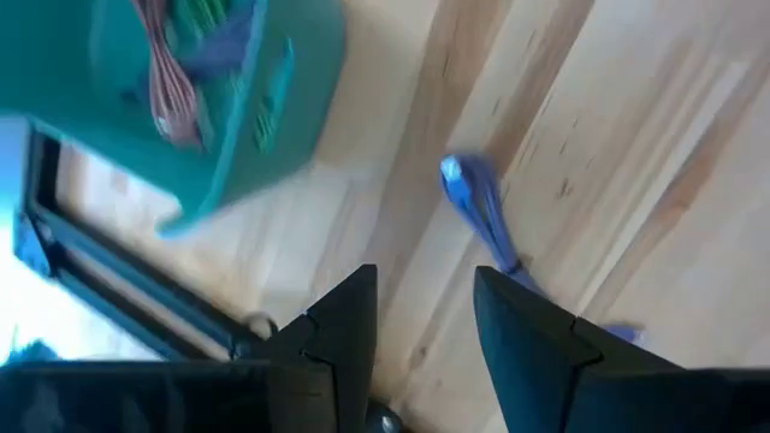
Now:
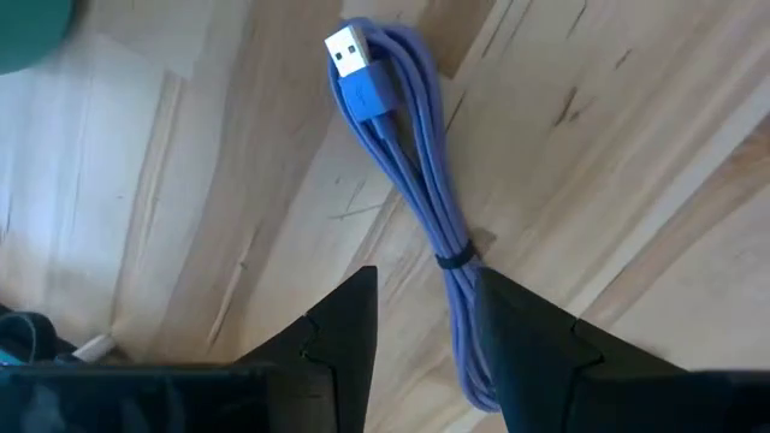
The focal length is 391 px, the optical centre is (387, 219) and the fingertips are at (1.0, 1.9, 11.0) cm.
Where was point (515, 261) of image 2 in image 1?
[546, 271]
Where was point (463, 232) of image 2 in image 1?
[514, 256]
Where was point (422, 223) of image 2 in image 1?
[491, 251]
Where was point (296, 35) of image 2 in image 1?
[423, 157]
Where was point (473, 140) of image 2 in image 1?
[516, 206]
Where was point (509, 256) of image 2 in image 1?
[542, 268]
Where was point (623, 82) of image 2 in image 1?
[591, 174]
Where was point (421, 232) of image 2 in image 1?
[491, 257]
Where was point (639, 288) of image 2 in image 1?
[622, 282]
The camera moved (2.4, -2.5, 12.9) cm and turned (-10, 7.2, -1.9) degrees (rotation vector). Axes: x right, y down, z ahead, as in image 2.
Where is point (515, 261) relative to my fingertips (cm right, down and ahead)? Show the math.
In image 1: (546, 271)
Lens distortion: small
Without the rotation = (546, 271) rotated by (10, -7.2, 1.9) degrees = (489, 206)
Disparity in y = 206 - 261 = -55 px
Pixels from centre = 206 - 219 = -13 px
Depth = (focal length × move down - pixels from centre × move ahead) / disparity = (391 × (-2.5) - (-13) × 12.9) / (-55) = (-977.5 - (-167.7)) / (-55) = -809.8 / (-55) = 14.7 cm
Right of the camera = (x - centre x) × depth / focal length = (515 - 387) × 14.7 / 391 = 4.8 cm
Down from the camera = (y - centre y) × depth / focal length = (261 - 219) × 14.7 / 391 = 1.6 cm
Offset = (right, down, depth) - fingertips = (4.8, 1.6, 14.7) - (1.0, 1.9, 11.0) = (3.8, -0.3, 3.7) cm
Is that point where the fingertips would close? no
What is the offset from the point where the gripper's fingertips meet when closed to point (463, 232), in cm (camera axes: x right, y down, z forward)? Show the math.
In image 1: (514, 256)
Lens distortion: small
Without the rotation = (514, 256) rotated by (10, -7.2, 1.9) degrees = (461, 191)
Disparity in y = 191 - 232 = -41 px
Pixels from centre = 191 - 219 = -28 px
Depth = (focal length × move down - pixels from centre × move ahead) / disparity = (391 × (-2.5) - (-28) × 12.9) / (-41) = (-977.5 - (-361.2)) / (-41) = -616.3 / (-41) = 15.0 cm
Right of the camera = (x - centre x) × depth / focal length = (463 - 387) × 15.0 / 391 = 2.9 cm
Down from the camera = (y - centre y) × depth / focal length = (232 - 219) × 15.0 / 391 = 0.5 cm
Offset = (right, down, depth) - fingertips = (2.9, 0.5, 15.0) - (1.0, 1.9, 11.0) = (1.9, -1.4, 4.0) cm
Is that point where the fingertips would close? no
